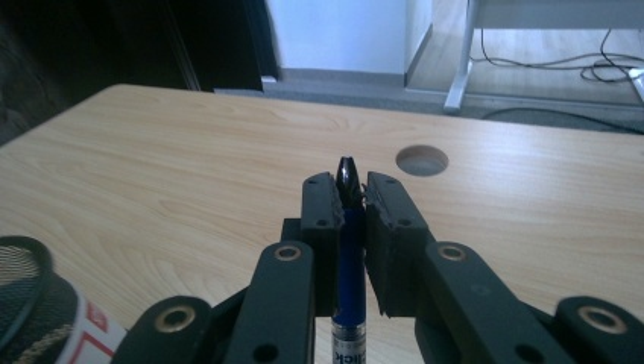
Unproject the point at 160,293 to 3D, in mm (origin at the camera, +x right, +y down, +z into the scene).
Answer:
(-121, 84, 246)

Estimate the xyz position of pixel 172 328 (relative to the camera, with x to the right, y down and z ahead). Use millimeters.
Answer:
(-24, 24, 54)

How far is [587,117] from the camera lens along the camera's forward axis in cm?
133.6

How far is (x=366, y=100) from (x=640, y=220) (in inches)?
57.82

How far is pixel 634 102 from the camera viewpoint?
4.503 feet

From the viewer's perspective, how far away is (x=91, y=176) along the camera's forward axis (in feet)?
1.23

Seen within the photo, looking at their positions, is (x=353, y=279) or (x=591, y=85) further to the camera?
(x=591, y=85)

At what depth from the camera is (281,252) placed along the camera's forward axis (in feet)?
0.23

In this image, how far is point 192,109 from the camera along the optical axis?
472mm

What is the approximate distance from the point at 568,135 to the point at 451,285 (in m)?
0.35

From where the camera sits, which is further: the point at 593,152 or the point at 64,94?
the point at 64,94

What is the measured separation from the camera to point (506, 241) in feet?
0.79

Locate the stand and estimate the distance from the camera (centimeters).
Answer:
(37, 304), 13.7 centimeters

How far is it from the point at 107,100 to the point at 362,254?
0.59 metres

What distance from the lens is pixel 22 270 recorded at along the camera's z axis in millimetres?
169

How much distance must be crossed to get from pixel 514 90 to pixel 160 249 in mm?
1717

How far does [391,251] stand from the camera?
0.245ft

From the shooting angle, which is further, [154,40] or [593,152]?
[154,40]
